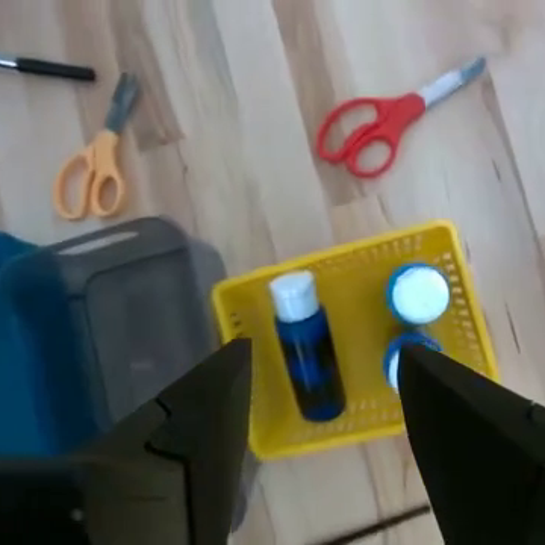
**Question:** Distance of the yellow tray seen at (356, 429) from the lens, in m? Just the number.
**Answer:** 0.299

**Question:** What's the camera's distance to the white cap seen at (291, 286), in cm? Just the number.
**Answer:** 29.5

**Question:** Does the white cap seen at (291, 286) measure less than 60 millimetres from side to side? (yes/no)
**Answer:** Yes.

